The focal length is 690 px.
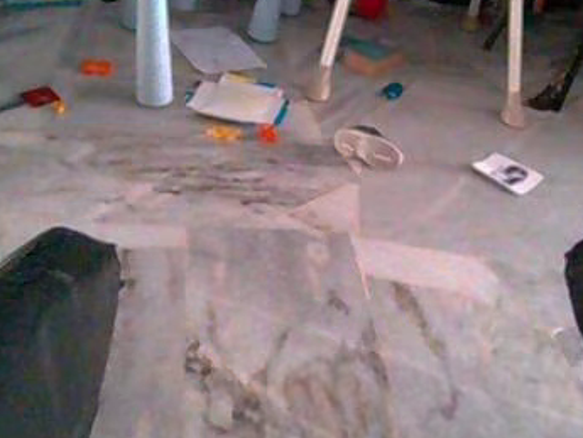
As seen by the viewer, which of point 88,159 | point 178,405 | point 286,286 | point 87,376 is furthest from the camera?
point 88,159

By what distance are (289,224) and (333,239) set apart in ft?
0.286

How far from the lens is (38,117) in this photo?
144.8 centimetres

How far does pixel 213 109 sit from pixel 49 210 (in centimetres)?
48.7

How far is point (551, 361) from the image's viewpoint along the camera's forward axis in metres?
1.110

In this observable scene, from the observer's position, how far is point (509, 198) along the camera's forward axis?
1467 mm

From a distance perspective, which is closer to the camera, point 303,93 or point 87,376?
point 87,376

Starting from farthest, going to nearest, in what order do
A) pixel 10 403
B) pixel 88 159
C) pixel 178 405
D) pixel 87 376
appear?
pixel 88 159 → pixel 178 405 → pixel 87 376 → pixel 10 403

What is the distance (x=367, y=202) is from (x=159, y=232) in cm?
42.3

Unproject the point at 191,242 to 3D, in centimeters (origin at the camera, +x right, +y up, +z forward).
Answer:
(-17.5, -4.2, 121.0)

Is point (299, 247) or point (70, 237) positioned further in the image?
point (299, 247)

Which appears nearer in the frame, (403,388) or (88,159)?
(403,388)

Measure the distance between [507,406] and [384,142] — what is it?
2.053ft

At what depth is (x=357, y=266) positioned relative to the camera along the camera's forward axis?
4.014 feet

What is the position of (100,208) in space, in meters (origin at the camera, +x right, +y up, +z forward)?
(-0.346, 0.018, 1.246)

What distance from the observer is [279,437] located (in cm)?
93.2

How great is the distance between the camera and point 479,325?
1149 millimetres

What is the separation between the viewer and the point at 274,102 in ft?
5.333

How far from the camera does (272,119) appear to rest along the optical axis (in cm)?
156.6

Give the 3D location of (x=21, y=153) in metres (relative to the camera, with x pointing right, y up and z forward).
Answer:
(-0.530, 0.129, 1.345)

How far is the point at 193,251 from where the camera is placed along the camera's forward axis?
1.195 metres

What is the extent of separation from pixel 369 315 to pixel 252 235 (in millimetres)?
262

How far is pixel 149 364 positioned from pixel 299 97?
883 mm
